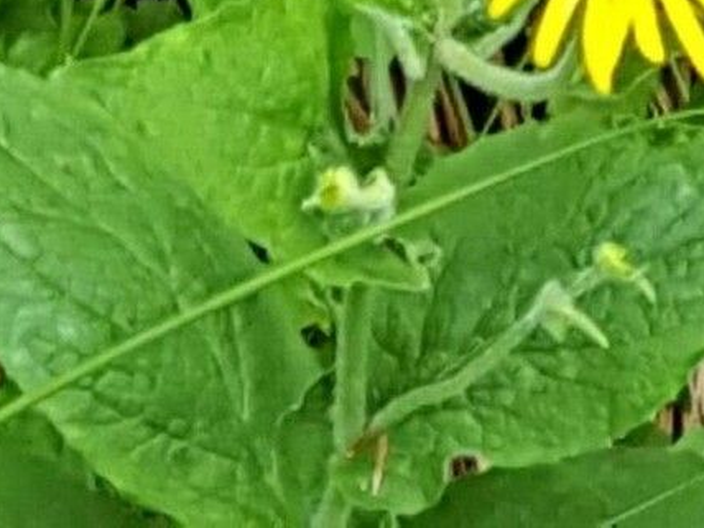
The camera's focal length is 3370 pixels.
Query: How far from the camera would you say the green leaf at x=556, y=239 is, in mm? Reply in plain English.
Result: Close to 508 mm.
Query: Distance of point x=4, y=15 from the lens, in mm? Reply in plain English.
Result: It's about 651 mm away.
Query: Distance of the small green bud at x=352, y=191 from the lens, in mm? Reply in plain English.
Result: The camera is 455 mm from the small green bud at x=352, y=191.
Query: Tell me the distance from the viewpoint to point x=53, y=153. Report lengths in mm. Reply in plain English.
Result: Looks like 502 mm.
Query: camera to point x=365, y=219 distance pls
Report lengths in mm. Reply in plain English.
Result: Its depth is about 480 mm.
